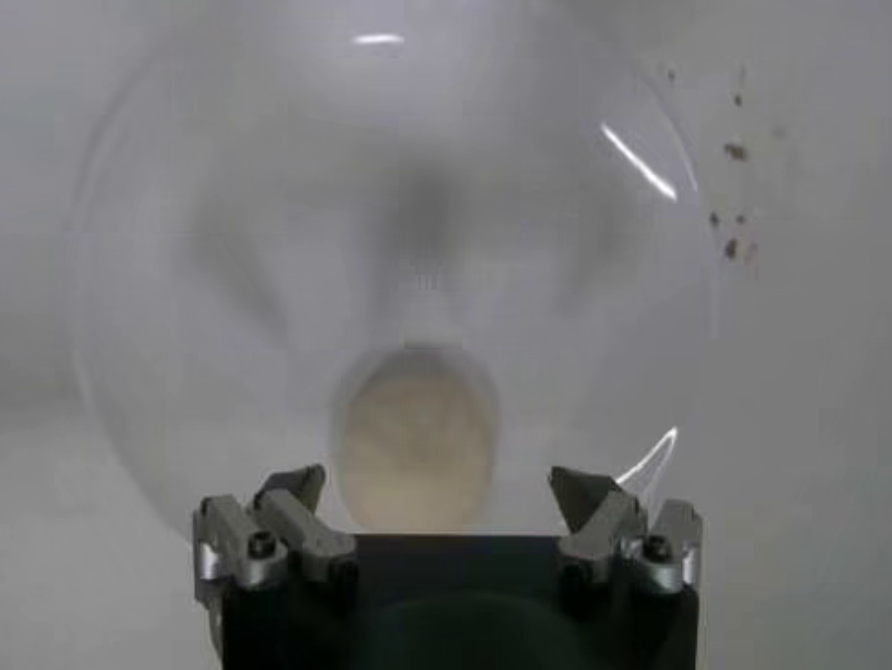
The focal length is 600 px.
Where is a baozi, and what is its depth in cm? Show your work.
Location: (417, 428)
Endpoints: (339, 448), (492, 448)
Size in the image = 492 - 339 = 153 px
Real size ≈ 8.0 cm
Distance = focal length × real size / size in the image = 600 × 8.0 / 153 = 31.4 cm
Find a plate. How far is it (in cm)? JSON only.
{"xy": [188, 274], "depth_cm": 28.4}
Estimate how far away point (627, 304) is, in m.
0.327
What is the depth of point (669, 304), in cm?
32.8
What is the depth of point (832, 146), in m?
0.349
